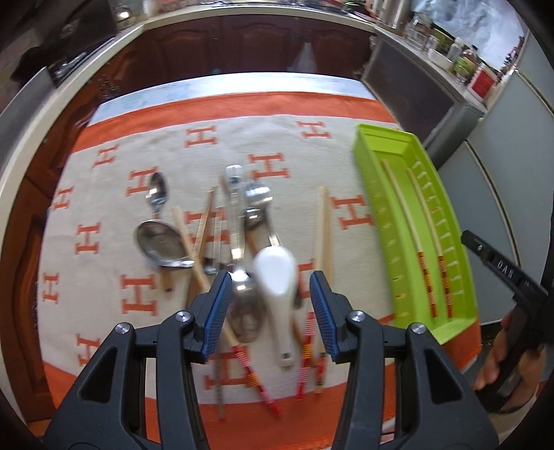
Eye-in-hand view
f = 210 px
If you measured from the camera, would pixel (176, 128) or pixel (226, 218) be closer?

Pixel (226, 218).

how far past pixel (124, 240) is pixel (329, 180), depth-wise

Approx. 5.9cm.

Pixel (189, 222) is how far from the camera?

Approx. 22.6cm.

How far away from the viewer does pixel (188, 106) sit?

Approx. 32.1cm.

